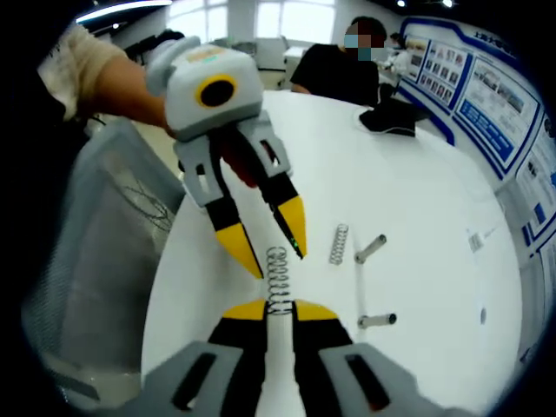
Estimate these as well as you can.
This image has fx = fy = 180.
the surface at (290, 69) depth value	185.3cm
the person at (347, 64) depth	66.8cm
the surface at (295, 160) range from camera	31.3cm
